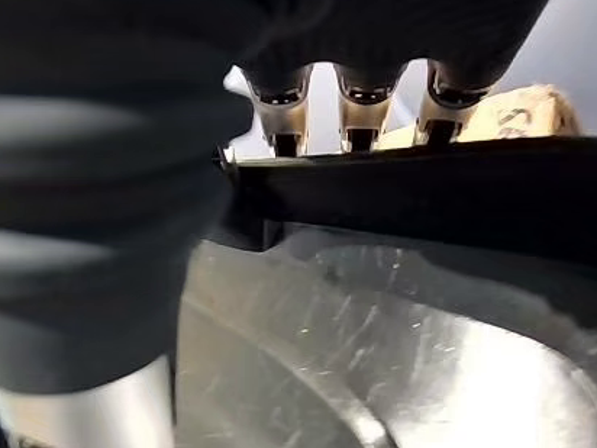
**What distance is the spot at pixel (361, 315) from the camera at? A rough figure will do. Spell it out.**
fourteen centimetres

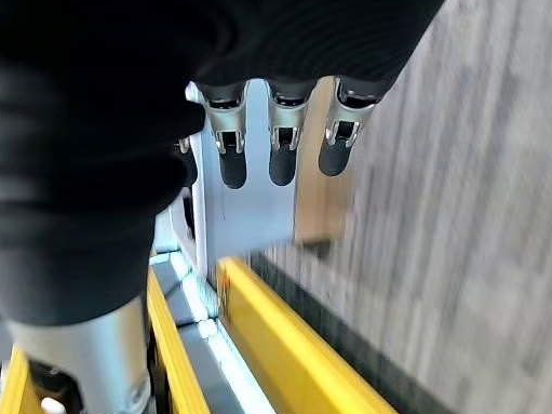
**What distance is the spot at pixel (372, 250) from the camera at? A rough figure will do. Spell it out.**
eighty-seven centimetres

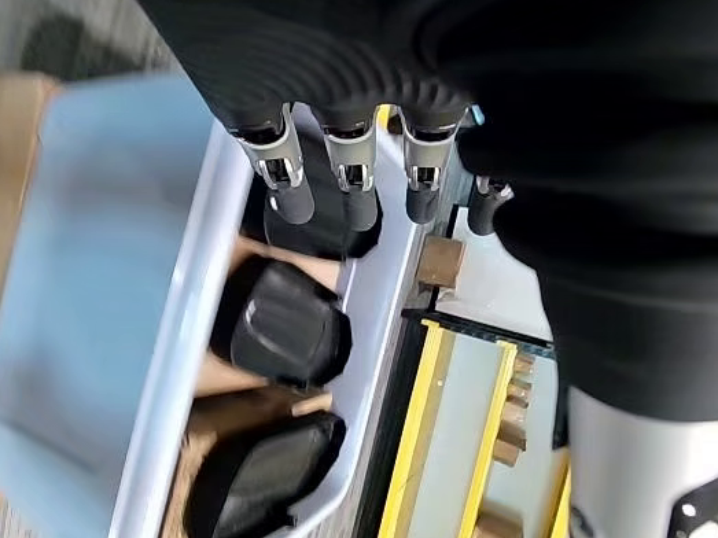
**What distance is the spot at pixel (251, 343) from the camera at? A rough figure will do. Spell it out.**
forty-two centimetres

